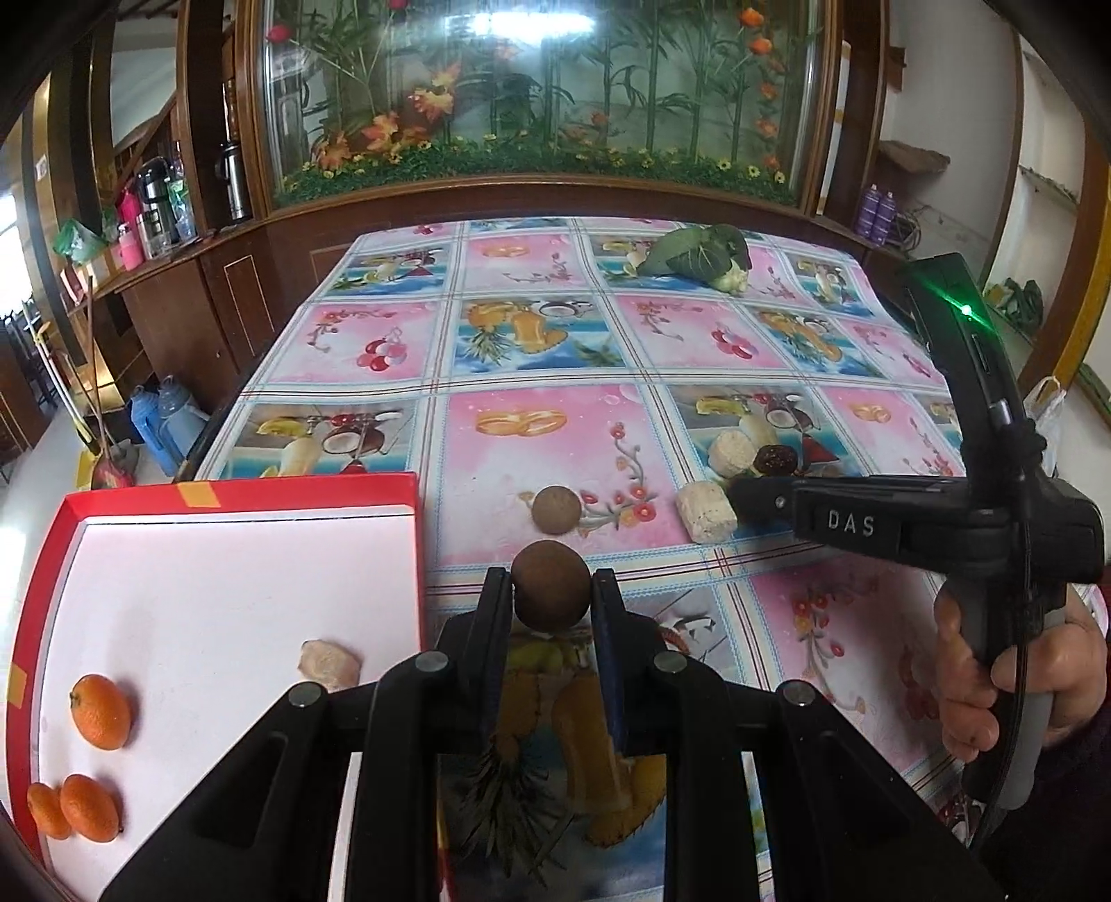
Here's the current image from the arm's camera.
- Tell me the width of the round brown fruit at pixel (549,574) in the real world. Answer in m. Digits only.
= 0.020
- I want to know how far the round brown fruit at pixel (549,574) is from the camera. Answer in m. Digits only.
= 0.112
